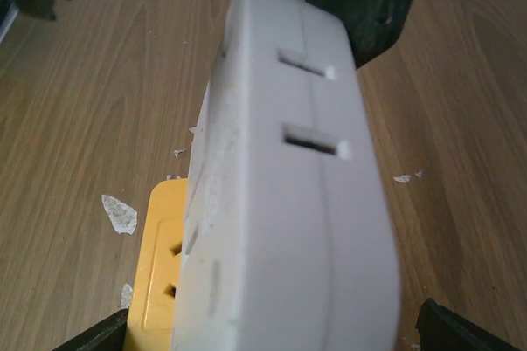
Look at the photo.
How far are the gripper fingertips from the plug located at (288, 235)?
5.9 centimetres
